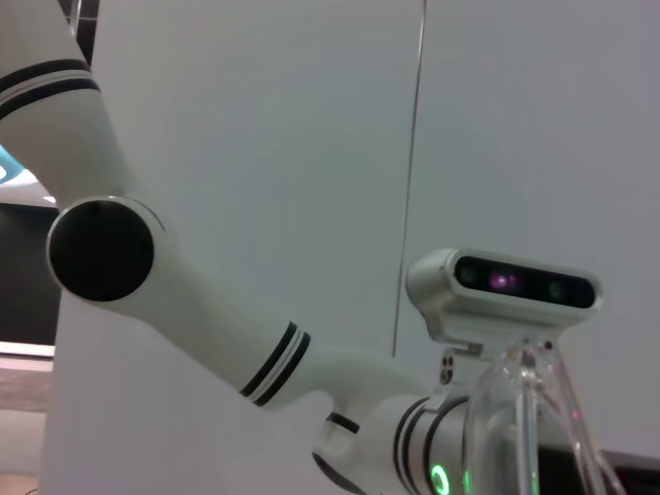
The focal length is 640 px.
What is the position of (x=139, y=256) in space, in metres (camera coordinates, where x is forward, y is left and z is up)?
(0.326, 0.097, -0.005)

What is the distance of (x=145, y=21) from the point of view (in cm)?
72.8

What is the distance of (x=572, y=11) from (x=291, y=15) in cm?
32.6

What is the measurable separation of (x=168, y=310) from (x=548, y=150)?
1.781ft

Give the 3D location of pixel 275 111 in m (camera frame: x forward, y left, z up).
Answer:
(0.728, 0.062, 0.154)

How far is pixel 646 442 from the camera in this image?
2.383 feet

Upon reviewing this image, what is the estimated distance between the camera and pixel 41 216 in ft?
15.491

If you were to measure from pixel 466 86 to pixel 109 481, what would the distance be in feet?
1.931

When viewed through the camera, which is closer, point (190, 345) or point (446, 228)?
point (190, 345)

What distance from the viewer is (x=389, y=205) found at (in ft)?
2.394

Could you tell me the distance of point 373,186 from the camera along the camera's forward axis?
73.0 centimetres

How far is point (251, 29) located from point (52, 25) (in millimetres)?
402

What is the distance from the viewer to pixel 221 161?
72.4 centimetres

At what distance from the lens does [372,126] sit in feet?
2.400

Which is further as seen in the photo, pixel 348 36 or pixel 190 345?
pixel 348 36

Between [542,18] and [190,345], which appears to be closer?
[190,345]

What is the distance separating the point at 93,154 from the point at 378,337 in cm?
44.1

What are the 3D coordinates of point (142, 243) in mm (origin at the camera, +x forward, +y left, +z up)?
(326, 95, 2)

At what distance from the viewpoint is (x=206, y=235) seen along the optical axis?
71.9cm

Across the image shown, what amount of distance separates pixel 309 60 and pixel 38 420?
377.9cm

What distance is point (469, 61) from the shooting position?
2.423 ft
